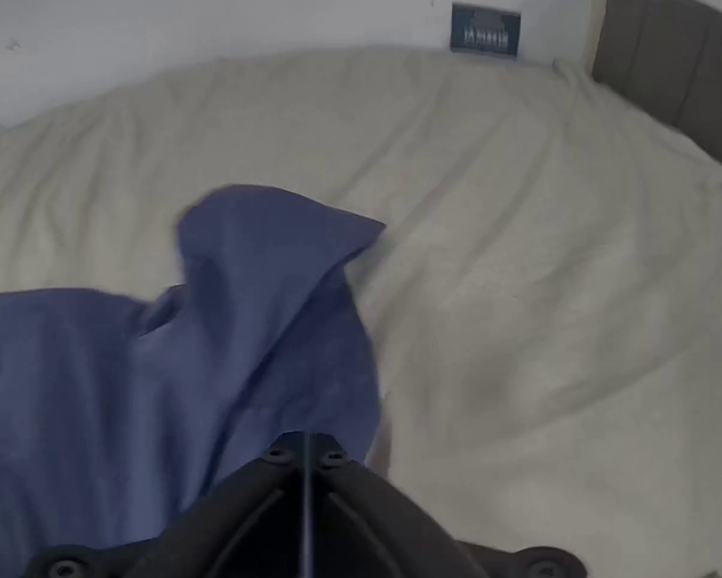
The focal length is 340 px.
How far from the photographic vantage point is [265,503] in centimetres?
6.8

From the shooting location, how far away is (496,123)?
1.240 ft

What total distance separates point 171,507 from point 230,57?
787mm

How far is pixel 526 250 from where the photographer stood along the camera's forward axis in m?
0.247

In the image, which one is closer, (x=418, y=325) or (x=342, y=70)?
(x=418, y=325)

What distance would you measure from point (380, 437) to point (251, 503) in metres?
0.109

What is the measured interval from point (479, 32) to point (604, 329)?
775mm

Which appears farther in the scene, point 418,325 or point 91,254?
point 91,254

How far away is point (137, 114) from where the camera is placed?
0.438 m

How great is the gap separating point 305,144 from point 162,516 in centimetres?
34.9

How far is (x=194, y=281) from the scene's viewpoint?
19.6 cm

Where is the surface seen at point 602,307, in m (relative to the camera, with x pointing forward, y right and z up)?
(0.216, 0.180, -0.013)

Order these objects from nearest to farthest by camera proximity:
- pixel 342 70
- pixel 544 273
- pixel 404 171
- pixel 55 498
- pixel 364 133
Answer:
pixel 55 498 < pixel 544 273 < pixel 404 171 < pixel 364 133 < pixel 342 70

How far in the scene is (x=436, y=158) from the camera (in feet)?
1.060

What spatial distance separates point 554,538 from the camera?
0.137 m

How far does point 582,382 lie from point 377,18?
0.802 meters

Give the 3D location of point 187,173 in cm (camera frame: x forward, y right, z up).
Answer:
(31.3, -17.9, 12.4)

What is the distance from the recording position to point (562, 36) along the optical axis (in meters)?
0.622

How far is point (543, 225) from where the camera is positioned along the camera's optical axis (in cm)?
26.3

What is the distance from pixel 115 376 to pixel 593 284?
34.1 centimetres

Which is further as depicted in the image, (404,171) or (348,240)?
(404,171)

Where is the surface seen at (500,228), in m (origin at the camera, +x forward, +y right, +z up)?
(0.261, 0.113, 0.048)

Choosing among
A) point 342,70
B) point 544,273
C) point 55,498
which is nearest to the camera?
point 55,498
